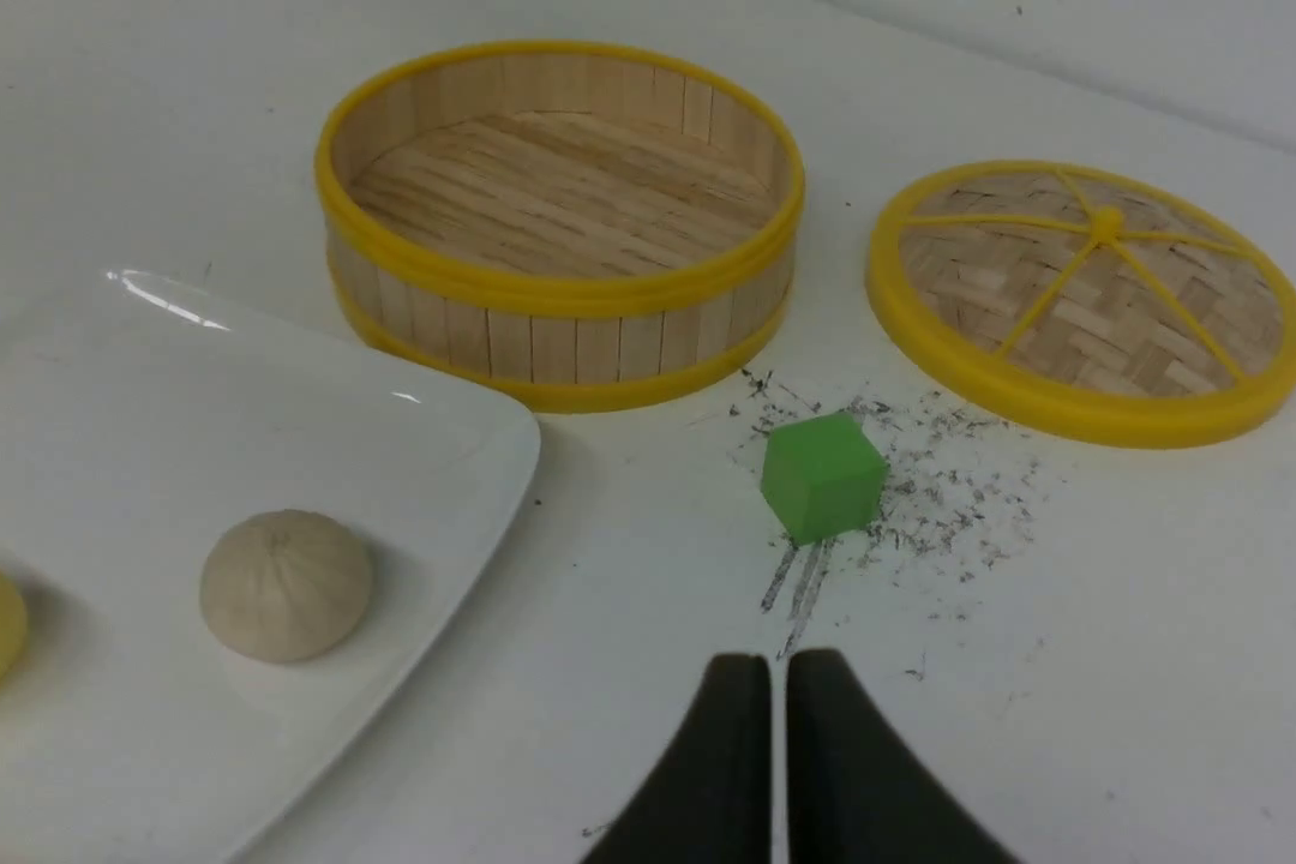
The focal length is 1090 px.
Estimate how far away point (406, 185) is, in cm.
52.9
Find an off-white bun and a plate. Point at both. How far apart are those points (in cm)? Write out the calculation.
Off-white bun: pixel (288, 580), depth ≈ 34.2 cm
Plate: pixel (155, 415), depth ≈ 43.9 cm
Difference in the image plane ≈ 10.7 cm
Depth difference = 43.9 - 34.2 = 9.7 cm
Total distance = √(difference in the image plane² + depth difference²) = √(10.7² + 9.7²) = 14.4 cm
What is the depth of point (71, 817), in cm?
31.7
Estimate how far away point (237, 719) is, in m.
0.345
